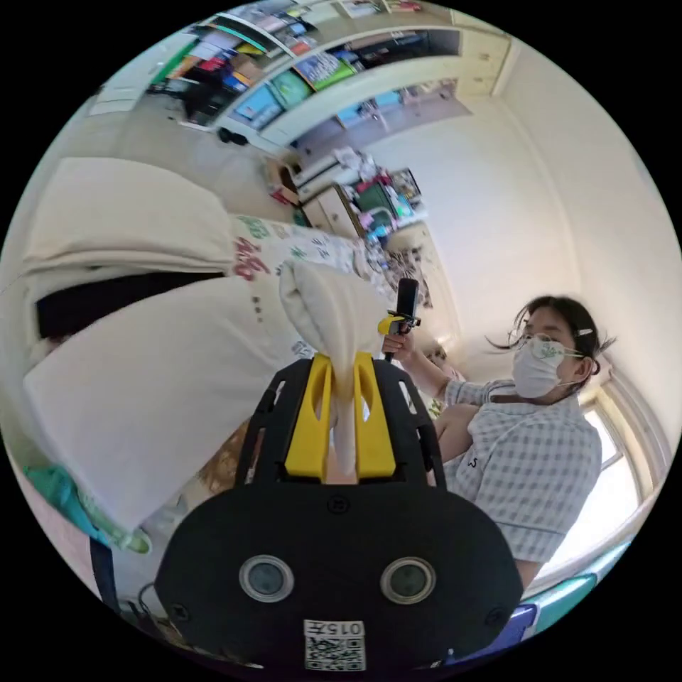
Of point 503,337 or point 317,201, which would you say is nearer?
point 317,201

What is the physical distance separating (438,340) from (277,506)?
2565 mm

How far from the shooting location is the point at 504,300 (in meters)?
1.83

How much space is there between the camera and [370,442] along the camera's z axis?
0.225ft

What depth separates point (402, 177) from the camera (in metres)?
1.59

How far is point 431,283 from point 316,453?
2324 mm

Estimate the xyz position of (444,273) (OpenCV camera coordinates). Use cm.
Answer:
(112.9, -82.3, 197.4)

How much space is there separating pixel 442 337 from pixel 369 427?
252.5 cm

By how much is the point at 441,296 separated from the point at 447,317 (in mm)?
270

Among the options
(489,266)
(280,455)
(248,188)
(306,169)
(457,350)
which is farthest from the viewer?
(457,350)

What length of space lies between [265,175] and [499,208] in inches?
91.50

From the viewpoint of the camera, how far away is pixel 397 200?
5.027 ft

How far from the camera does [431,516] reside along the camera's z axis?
4.0cm

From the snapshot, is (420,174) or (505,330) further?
(505,330)

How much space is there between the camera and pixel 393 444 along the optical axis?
0.07m

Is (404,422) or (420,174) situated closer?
(404,422)

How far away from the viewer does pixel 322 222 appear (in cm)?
156.1

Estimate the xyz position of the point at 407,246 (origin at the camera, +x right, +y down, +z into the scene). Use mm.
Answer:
(671, -1056, 1875)

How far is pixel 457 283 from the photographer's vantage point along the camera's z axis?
196.6cm

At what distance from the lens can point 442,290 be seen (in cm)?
205.9

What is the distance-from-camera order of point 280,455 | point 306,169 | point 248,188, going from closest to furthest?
point 280,455
point 248,188
point 306,169

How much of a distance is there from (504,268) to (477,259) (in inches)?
13.47

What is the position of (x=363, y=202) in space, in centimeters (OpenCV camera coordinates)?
(18.6, -135.3, 158.2)
